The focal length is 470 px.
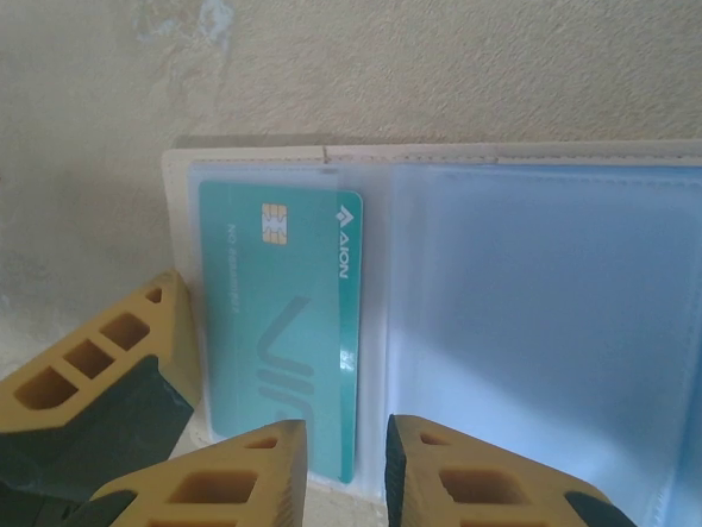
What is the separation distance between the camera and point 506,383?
0.374 ft

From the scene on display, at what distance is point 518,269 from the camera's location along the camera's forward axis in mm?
107

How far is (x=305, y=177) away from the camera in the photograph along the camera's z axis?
0.13 meters

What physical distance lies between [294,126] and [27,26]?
12.6 cm

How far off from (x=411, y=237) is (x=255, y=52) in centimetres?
6.8

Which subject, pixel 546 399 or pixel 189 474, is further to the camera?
pixel 546 399

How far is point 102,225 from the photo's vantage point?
0.18m

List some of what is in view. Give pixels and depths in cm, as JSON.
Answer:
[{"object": "holder", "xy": [564, 332], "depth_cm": 10.5}, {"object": "table", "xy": [505, 70], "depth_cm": 10.2}, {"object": "teal card", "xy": [286, 332], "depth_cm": 14.2}]

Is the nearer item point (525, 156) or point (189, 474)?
point (189, 474)

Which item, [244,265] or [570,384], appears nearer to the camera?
[570,384]

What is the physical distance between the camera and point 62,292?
200 mm

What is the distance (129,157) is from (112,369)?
8.2 centimetres

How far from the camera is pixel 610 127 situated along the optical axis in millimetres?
95

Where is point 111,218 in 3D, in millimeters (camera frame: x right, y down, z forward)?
(-90, -17, 174)

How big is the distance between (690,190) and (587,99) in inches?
1.05

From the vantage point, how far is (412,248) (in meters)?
0.12

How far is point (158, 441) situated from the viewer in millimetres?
131

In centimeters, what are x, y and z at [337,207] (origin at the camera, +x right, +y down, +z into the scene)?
(-0.4, -1.5, 12.4)
